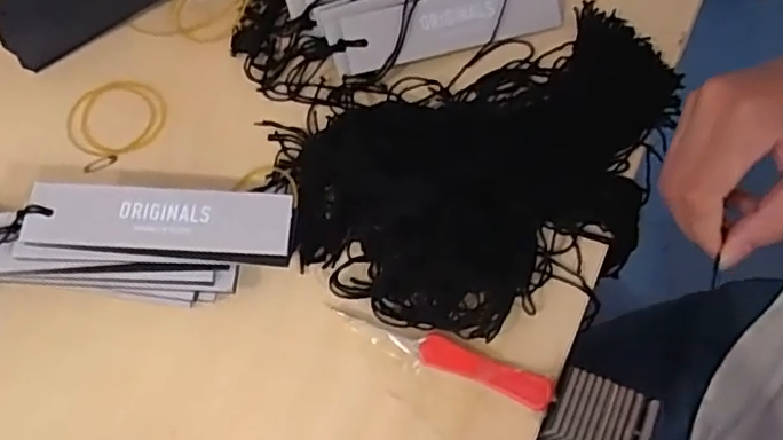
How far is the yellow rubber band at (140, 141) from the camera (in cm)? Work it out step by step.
Endpoints: (66, 120), (166, 119)
Actual span ~ 5.7 cm
Span in the image = sqrt((166 - 66)**2 + (120 - 119)**2) = 100 px
Focal length ~ 690 px
Depth = focal length * actual span / span in the image = 690 * 5.7 / 100 = 39.3 cm
